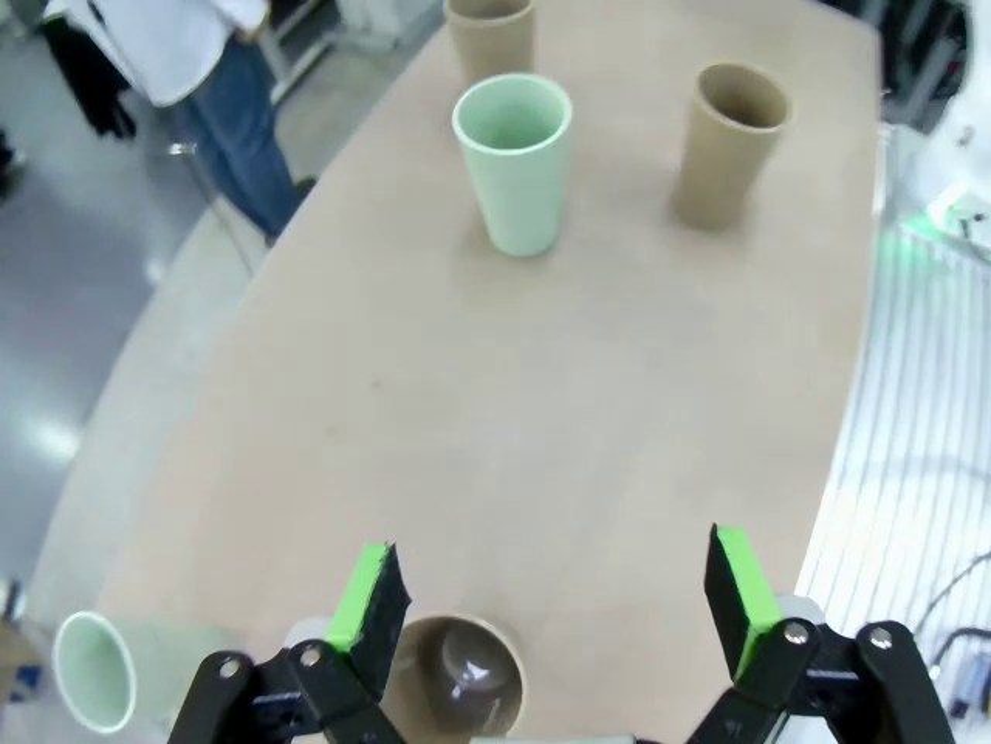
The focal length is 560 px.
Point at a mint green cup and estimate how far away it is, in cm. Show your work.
Position in the image: (511, 120)
Endpoints: (470, 180), (571, 147)
Size in the image = √((571 - 470)² + (180 - 147)²) = 106 px
Actual size ≈ 8.4 cm
Depth = focal length · actual size / size in the image = 560 · 8.4 / 106 = 44.4 cm
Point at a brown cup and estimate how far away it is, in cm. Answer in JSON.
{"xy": [456, 688], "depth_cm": 39.6}
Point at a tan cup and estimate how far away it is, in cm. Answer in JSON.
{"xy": [740, 109], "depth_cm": 43.2}
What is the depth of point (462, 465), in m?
0.470
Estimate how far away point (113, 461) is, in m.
1.464
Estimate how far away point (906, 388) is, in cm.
58.4
